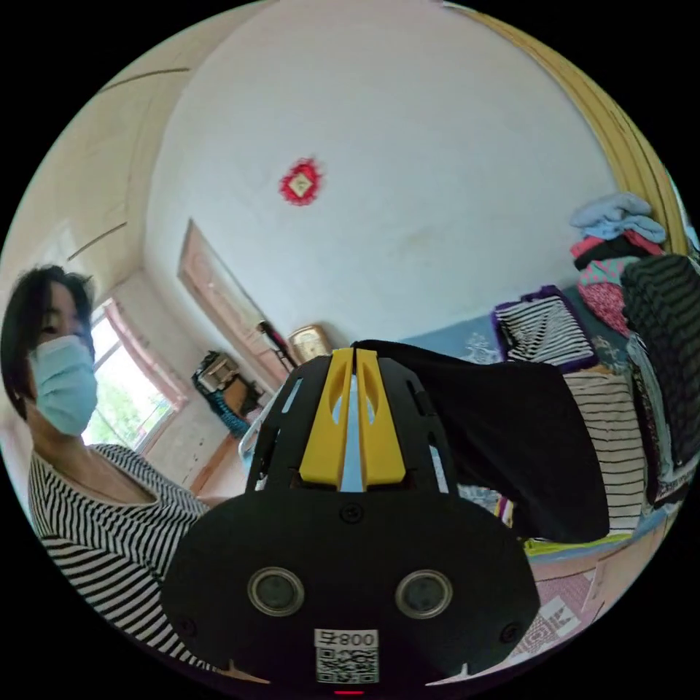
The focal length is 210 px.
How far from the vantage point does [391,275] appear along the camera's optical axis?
44.59 inches

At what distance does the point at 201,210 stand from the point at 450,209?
6.734 ft

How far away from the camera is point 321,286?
1392 mm

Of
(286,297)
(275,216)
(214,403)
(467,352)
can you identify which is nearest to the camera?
(467,352)

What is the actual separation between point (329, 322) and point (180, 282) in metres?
2.529

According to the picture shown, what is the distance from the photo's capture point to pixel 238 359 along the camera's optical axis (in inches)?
110.12

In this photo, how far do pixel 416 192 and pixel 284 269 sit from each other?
105.4 centimetres

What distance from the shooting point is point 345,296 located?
1.358m

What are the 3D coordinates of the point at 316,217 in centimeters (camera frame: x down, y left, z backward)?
(-84.1, 21.6, -107.4)

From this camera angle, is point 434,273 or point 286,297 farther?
point 286,297

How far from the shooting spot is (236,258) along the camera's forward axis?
5.115 feet

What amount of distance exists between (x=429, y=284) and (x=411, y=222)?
358mm

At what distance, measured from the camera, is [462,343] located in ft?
3.154

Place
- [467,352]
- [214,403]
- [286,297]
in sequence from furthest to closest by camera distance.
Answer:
[214,403] > [286,297] > [467,352]

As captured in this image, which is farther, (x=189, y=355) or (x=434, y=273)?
(x=189, y=355)

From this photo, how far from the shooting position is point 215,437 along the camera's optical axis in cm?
315.0

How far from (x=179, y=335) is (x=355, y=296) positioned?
363.2 centimetres

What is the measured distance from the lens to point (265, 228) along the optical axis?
4.090 feet

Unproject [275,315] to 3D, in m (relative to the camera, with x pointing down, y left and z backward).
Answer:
(-0.380, 0.705, -1.816)

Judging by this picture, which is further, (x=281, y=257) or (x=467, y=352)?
(x=281, y=257)

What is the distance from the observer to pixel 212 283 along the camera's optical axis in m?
2.024

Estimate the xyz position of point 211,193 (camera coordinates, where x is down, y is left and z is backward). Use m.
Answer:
(-1.375, 1.191, -1.158)

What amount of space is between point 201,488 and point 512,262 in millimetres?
5000
